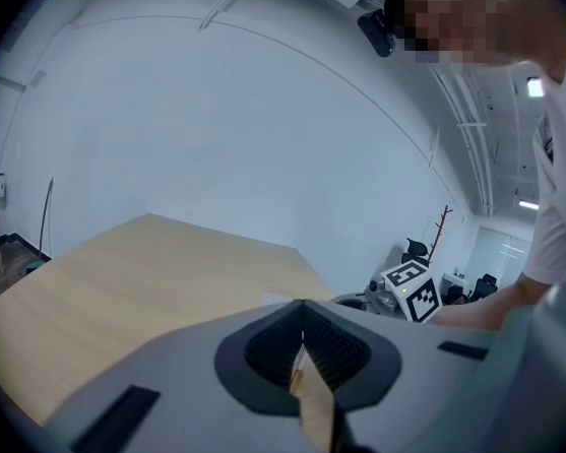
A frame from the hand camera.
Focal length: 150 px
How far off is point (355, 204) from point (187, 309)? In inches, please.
Close to 47.7 in.
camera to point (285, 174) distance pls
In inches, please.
36.9 in from the camera.
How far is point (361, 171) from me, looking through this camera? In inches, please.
I'd say 42.4 in.
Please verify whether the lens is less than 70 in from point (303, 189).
yes
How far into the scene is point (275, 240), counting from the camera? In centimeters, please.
I'd say 103.6 cm.
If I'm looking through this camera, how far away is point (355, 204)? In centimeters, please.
Maybe 114.1 cm.
